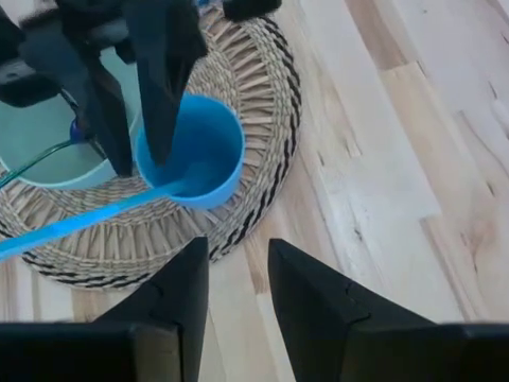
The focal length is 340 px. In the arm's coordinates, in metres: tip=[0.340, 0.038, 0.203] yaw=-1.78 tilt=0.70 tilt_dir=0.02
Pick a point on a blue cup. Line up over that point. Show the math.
Blue cup: at (209, 138)
Going straight down, the gripper lands at: (264, 285)
Gap right in the picture ≈ -0.038 m
Gap up in the picture ≈ 0.117 m
Picture right, in the arm's axes = (cos(yaw), sin(yaw)) = (cos(-1.78), sin(-1.78)) = (-0.208, -0.978)
Picture up, in the arm's axes = (-sin(yaw), cos(yaw)) = (0.978, -0.208)
Move = gap right × picture right + gap up × picture up = -0.038 × (-0.208, -0.978) + 0.117 × (0.978, -0.208) = (0.122, 0.013) m
Goal = tip + move = (0.340, 0.038) + (0.122, 0.013) = (0.462, 0.051) m
Length of the move = √(0.122² + 0.013²) = 0.123 m
Already lined up (within 0.02 m)? 0.123 ≥ 0.02, so no
